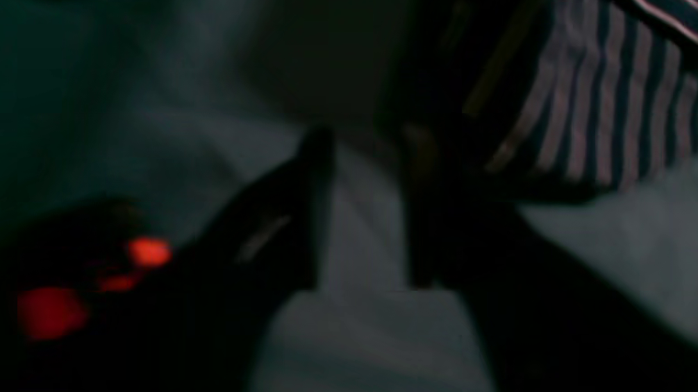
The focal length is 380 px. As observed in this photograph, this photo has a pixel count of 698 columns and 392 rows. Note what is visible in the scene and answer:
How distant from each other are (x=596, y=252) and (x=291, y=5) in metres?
0.23

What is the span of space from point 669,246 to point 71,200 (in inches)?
13.53

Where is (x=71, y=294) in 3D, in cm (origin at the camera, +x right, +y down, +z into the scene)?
(-9.1, 3.2, 13.2)

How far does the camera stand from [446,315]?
0.19 m

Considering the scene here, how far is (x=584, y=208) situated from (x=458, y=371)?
0.420 ft

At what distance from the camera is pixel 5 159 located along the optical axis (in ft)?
0.47

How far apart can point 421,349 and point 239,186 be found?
4.61 inches

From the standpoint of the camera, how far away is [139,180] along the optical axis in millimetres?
154

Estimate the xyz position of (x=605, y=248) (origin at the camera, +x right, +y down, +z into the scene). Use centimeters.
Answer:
(16.4, 3.4, 22.8)

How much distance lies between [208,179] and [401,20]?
0.12 meters

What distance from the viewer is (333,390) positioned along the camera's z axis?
0.17m

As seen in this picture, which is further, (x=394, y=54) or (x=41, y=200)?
(x=394, y=54)

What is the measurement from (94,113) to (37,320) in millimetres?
75

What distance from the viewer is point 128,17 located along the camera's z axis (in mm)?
156

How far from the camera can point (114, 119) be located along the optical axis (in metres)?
0.15

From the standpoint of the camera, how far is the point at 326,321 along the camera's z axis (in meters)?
0.17

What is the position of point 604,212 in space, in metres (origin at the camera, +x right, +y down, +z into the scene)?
(0.165, 0.011, 0.230)

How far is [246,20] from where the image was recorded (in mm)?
170

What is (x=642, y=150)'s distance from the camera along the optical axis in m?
0.22
